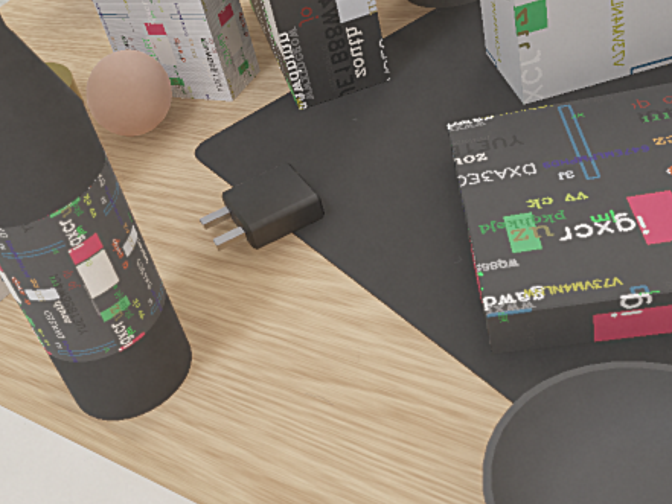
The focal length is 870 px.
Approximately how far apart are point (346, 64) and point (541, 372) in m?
0.25

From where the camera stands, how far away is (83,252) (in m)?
0.33

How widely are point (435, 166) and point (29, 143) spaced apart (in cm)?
24.2

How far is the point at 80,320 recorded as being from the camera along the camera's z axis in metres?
0.34

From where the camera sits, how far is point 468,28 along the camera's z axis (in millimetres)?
584

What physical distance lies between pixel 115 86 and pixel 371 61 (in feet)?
0.53

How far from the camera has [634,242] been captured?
372 mm

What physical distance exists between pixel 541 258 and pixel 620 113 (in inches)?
4.25

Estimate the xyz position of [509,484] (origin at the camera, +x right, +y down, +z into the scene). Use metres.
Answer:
(0.058, 0.079, 0.311)

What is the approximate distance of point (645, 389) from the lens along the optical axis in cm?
32.8

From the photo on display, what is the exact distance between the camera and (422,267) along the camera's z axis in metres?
0.42

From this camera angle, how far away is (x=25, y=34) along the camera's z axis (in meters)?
0.76

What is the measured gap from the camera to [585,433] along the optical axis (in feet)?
1.08

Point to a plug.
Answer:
[267,207]

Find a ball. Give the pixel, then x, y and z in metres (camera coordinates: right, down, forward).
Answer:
[128, 93], at (-0.130, -0.100, 0.534)

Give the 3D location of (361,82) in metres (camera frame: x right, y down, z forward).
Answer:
(0.016, -0.107, 0.550)

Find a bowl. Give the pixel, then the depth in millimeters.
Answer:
(656, 488), 312 millimeters
